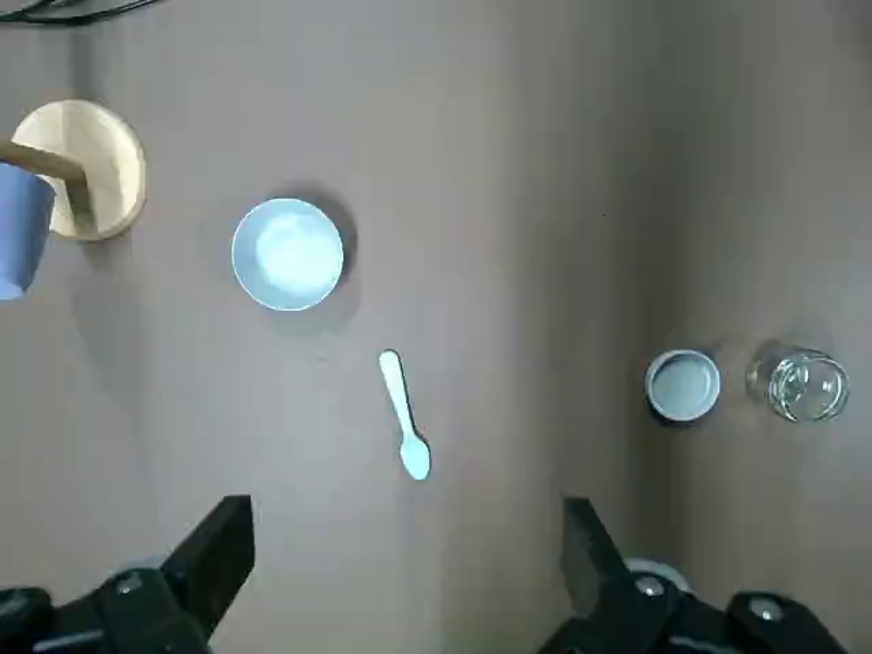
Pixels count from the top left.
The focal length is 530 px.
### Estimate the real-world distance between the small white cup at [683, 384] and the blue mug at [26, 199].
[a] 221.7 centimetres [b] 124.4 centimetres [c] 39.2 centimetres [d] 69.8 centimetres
d

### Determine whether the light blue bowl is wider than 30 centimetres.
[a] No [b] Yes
a

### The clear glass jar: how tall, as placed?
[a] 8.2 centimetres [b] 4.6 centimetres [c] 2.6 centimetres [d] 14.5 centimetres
a

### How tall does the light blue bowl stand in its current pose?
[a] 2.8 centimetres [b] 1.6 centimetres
a

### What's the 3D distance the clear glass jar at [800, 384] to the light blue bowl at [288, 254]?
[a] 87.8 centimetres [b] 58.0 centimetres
b

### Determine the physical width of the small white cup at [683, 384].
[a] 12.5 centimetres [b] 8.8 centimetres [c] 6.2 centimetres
b

